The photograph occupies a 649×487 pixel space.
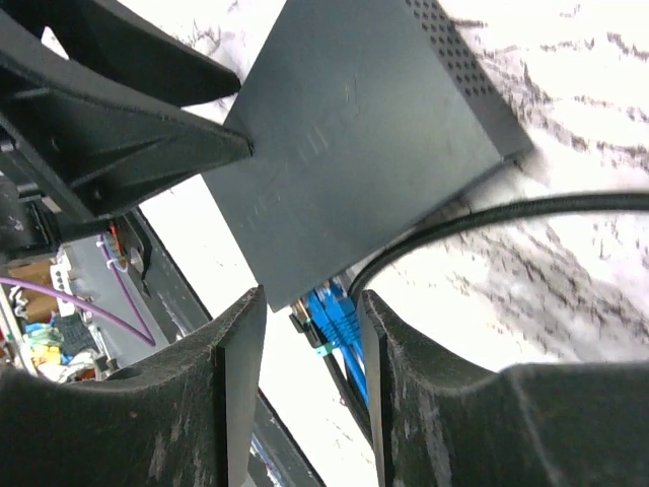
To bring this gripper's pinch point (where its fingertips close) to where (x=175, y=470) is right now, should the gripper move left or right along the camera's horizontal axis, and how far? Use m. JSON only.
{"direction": "left", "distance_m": 0.020}

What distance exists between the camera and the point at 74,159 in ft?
0.545

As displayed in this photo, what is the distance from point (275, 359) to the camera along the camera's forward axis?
0.992 ft

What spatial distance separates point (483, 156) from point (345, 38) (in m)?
0.065

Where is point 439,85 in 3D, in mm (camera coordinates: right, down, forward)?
(34, -49, 120)

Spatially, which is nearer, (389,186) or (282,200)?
(389,186)

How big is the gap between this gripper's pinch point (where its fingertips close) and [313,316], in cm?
7.0

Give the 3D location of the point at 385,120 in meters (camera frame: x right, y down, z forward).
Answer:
(0.020, -0.043, 0.137)

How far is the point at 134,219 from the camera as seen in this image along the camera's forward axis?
43.4 cm

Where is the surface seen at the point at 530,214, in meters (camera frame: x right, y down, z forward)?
(0.069, -0.011, 0.135)

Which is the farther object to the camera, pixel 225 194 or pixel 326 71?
pixel 225 194

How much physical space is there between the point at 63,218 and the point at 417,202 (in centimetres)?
43.0

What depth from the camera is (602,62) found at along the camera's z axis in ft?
0.361

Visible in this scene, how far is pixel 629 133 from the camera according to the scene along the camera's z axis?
0.111 metres

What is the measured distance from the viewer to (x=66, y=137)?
0.160 meters

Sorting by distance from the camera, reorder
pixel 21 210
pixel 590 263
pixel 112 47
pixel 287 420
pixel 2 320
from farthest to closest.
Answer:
pixel 2 320 → pixel 21 210 → pixel 287 420 → pixel 112 47 → pixel 590 263

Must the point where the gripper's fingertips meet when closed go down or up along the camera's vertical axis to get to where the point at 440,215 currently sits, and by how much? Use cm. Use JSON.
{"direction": "up", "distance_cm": 3.2}

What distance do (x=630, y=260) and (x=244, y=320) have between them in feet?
0.385

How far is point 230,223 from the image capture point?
23.4cm

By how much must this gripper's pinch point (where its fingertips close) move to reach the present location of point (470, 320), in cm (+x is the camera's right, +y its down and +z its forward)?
(6.6, 1.2, 1.8)

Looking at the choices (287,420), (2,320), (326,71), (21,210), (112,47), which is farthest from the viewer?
(2,320)

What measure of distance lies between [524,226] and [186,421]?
0.405 feet

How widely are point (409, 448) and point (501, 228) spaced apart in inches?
4.18

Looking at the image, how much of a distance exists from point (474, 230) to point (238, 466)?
11.4 centimetres

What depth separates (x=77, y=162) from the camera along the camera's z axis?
6.57 inches

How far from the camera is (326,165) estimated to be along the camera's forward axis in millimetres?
165

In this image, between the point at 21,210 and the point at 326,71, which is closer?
the point at 326,71
